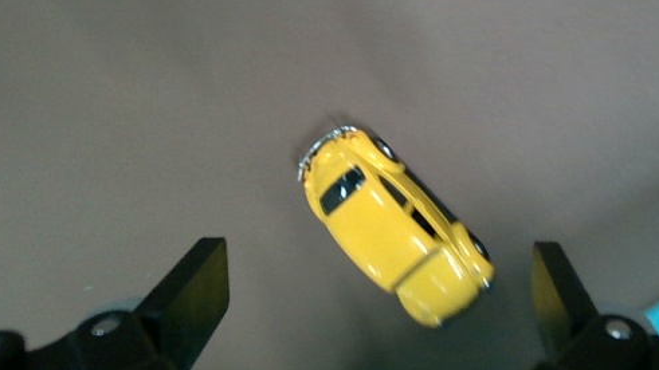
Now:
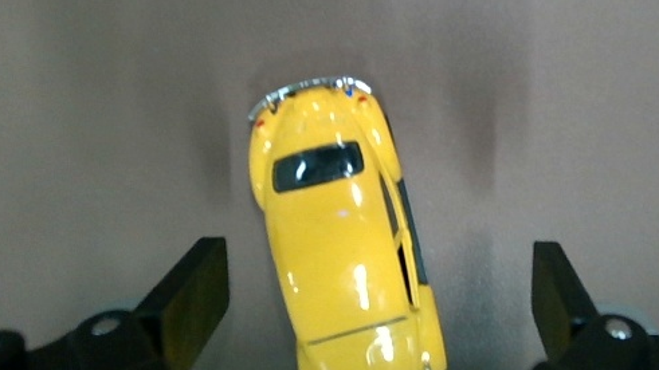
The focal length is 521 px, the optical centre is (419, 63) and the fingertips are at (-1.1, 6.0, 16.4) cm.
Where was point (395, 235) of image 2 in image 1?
[404, 205]
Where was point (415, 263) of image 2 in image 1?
[442, 212]
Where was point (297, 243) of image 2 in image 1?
[354, 238]
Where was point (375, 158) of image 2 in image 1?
[373, 169]
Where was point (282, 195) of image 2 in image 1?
[331, 216]
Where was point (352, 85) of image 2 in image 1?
[344, 130]
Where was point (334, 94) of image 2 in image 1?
[336, 141]
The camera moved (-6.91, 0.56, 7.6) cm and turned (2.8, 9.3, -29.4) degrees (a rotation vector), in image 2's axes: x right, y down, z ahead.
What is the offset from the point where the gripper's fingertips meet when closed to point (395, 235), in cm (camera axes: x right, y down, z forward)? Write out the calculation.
Match in image 1: (404, 205)
Lens distortion: small
With the camera's turn undone = (404, 205) rotated by (-2.8, -9.3, 29.4) degrees = (243, 187)
Shift in x = 243 - 395 = -152 px
Pixels from centre = 243 - 419 = -176 px
Depth = (focal length * move right - pixels from centre * move ahead) / shift = (521 * (-6.91) - (-176) * 7.6) / (-152) = (-3600.11 - (-1337.6)) / (-152) = -2262.51 / (-152) = 14.9 cm
Right of the camera = (x - centre x) * depth / focal length = (395 - 419) * 14.9 / 521 = -0.7 cm
Down from the camera = (y - centre y) * depth / focal length = (235 - 63) * 14.9 / 521 = 4.9 cm
Offset = (right, down, depth) - fingertips = (-0.7, 4.9, 14.9) - (-1.1, 6.0, 16.4) = (0.4, -1.1, -1.5) cm
Between the fingers? maybe
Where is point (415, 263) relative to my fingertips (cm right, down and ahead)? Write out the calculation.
Match in image 1: (442, 212)
Lens distortion: small
With the camera's turn undone = (442, 212) rotated by (-2.8, -9.3, 29.4) degrees = (275, 212)
Shift in x = 275 - 415 = -140 px
Pixels from centre = 275 - 419 = -144 px
Depth = (focal length * move right - pixels from centre * move ahead) / shift = (521 * (-6.91) - (-144) * 7.6) / (-140) = (-3600.11 - (-1094.4)) / (-140) = -2505.71 / (-140) = 17.9 cm
Right of the camera = (x - centre x) * depth / focal length = (415 - 419) * 17.9 / 521 = -0.1 cm
Down from the camera = (y - centre y) * depth / focal length = (263 - 63) * 17.9 / 521 = 6.9 cm
Offset = (right, down, depth) - fingertips = (-0.1, 6.9, 17.9) - (-1.1, 6.0, 16.4) = (1.0, 0.9, 1.5) cm
Between the fingers? maybe
